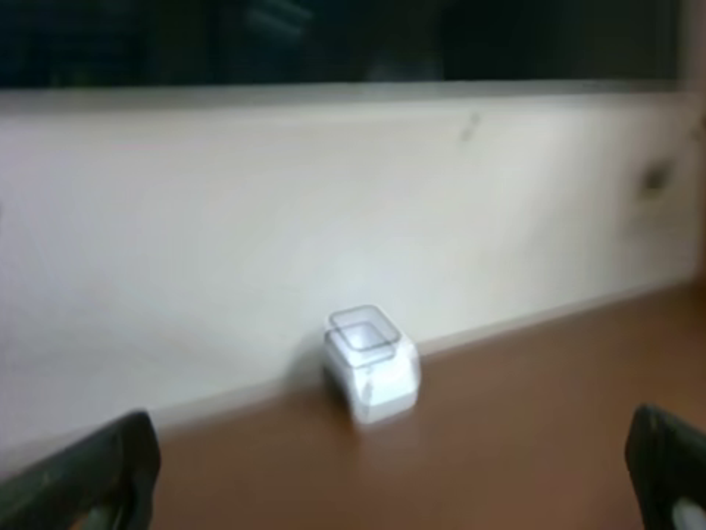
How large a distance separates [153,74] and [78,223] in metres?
0.19

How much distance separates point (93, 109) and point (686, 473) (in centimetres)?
61.9

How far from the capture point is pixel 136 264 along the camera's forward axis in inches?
23.11

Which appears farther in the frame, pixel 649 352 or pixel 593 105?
pixel 593 105

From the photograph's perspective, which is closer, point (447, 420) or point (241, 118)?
point (447, 420)

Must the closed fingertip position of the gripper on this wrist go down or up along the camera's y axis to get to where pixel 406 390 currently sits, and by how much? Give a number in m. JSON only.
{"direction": "down", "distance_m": 0.120}

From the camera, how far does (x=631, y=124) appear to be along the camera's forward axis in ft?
2.66

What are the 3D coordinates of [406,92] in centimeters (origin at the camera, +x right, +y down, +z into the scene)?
(7.6, -24.2, 66.5)

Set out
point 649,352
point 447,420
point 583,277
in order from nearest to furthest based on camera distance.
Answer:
point 447,420 < point 649,352 < point 583,277

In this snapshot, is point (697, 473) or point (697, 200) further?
point (697, 200)

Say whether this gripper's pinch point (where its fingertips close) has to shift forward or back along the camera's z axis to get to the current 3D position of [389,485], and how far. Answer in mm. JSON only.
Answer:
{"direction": "forward", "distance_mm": 345}

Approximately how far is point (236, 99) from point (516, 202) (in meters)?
0.45

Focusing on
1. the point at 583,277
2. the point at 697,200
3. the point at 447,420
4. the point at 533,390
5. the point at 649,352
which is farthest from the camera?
the point at 697,200

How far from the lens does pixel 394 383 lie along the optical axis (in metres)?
0.57

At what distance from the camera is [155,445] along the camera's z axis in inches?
3.94

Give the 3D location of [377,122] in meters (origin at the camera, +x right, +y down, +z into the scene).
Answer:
(0.034, -0.194, 0.654)

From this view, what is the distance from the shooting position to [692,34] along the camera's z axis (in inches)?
33.31

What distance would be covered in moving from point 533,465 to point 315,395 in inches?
11.21

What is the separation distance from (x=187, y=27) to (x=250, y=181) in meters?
0.20

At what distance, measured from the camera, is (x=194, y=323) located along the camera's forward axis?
24.54 inches

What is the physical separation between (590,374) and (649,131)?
51.3 cm

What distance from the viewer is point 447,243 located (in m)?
0.73

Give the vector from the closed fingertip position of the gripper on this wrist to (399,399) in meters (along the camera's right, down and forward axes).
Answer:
(0.049, 0.129, 0.481)

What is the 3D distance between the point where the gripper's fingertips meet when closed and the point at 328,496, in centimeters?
38.4

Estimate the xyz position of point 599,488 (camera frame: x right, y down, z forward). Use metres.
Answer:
(0.216, 0.196, 0.398)

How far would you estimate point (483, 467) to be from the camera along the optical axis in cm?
44.5

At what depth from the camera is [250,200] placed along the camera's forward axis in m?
0.62
